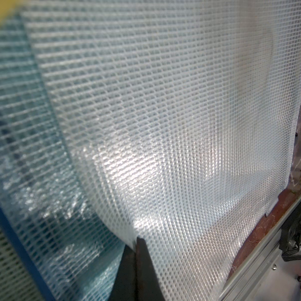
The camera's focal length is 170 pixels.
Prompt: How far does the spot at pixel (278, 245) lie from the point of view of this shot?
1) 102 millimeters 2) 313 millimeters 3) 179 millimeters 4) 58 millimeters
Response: 2) 313 millimeters

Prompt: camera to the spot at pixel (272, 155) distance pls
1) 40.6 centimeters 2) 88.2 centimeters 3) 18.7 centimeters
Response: 3) 18.7 centimeters

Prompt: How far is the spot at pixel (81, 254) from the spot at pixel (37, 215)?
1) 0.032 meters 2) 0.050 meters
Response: 1) 0.032 meters

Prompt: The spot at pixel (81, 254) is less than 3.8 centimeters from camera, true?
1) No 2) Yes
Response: 1) No

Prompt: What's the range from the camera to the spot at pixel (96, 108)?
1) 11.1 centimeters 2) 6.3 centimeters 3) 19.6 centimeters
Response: 2) 6.3 centimeters

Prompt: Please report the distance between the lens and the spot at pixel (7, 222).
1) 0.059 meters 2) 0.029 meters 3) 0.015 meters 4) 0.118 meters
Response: 1) 0.059 meters

